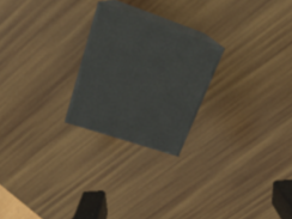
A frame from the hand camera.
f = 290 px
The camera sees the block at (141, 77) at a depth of 3.4 in.
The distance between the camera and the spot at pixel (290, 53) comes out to 4.7 in.
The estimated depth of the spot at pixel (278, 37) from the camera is 4.6 in.
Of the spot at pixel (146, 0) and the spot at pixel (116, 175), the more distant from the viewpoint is the spot at pixel (116, 175).
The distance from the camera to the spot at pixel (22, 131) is 5.4 in.
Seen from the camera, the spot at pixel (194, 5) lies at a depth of 4.5 in.
